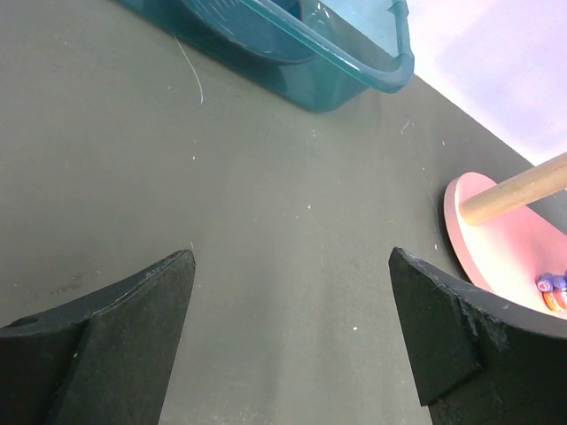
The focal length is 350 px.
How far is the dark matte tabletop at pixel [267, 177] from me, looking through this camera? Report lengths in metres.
That's 0.290 m.
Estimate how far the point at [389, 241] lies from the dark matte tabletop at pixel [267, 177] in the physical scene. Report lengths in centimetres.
Straight line: 14.0 cm.
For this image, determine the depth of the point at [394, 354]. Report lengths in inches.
It's roughly 11.2 in from the lens.
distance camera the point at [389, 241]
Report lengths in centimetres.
It's about 34.0 cm away.
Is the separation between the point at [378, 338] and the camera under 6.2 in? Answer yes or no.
no
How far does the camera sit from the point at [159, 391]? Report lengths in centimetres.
About 11.3 cm.
